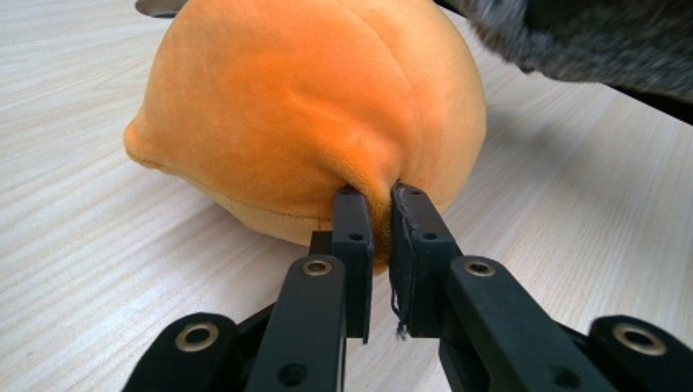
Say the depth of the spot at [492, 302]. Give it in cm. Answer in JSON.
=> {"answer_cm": 6.1}
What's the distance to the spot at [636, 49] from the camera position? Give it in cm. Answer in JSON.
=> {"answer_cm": 15.8}
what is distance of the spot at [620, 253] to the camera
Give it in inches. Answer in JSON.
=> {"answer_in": 7.7}
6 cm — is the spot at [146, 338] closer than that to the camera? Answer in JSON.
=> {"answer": false}
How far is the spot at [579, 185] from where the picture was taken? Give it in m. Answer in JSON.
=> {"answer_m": 0.230}
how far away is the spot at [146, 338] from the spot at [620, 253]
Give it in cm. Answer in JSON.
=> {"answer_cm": 23.8}
